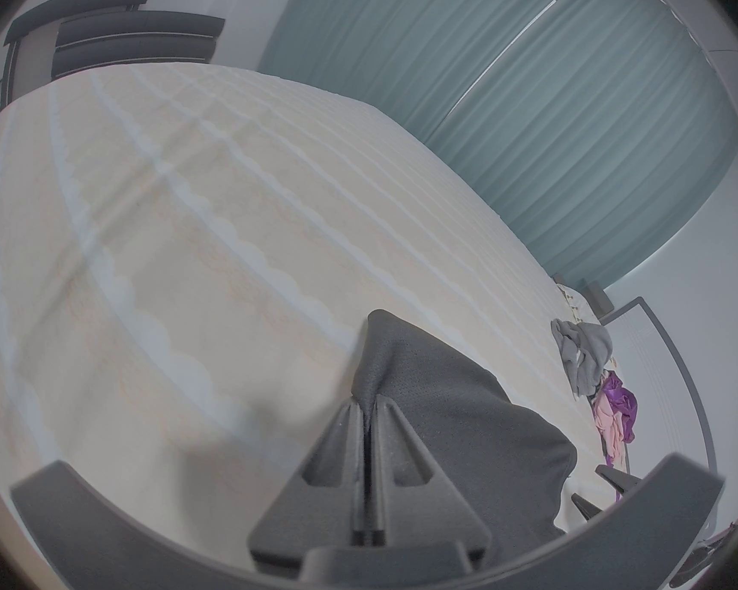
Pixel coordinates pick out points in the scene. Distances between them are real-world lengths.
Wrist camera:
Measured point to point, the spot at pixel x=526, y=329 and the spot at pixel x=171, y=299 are 0.46 m apart.
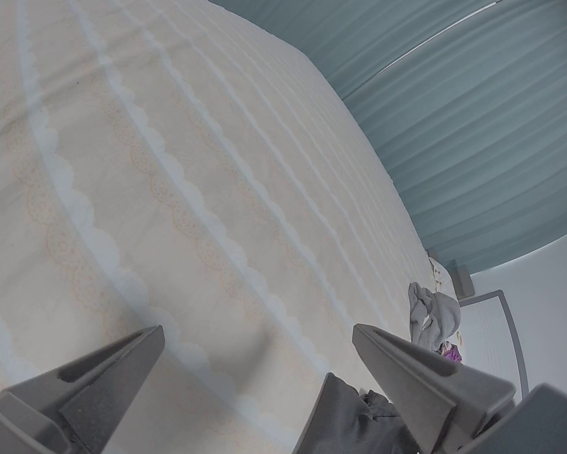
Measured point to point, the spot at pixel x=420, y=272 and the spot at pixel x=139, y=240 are 0.97 m apart.
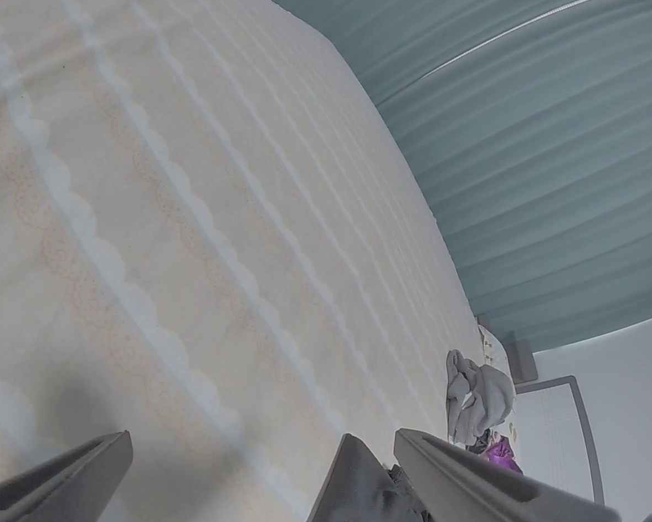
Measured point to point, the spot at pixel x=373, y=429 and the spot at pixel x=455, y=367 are 0.42 m apart.
